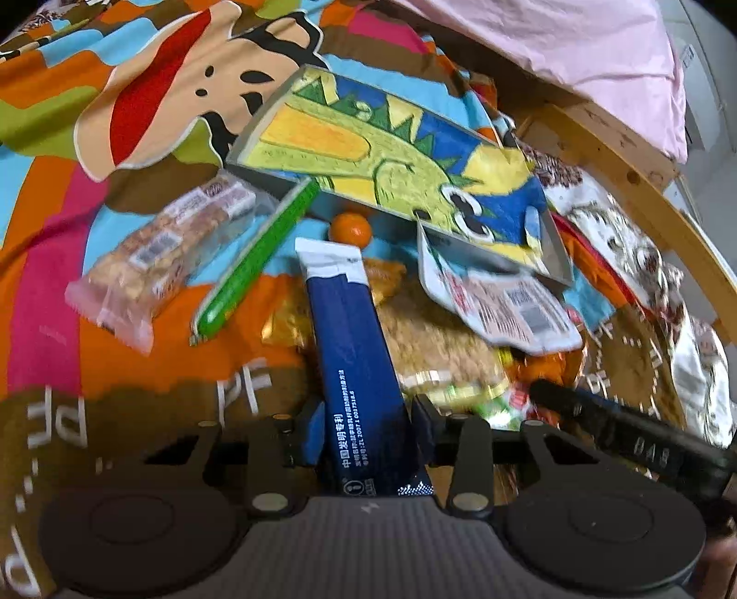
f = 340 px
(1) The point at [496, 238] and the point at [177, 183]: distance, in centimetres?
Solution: about 31.8 centimetres
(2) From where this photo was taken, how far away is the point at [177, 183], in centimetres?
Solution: about 21.1 centimetres
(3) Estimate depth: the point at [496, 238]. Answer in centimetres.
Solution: about 35.5 centimetres
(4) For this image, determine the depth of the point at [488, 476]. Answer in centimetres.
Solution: about 6.7 centimetres
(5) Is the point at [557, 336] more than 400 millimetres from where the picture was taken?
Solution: no
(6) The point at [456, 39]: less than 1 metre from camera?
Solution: yes
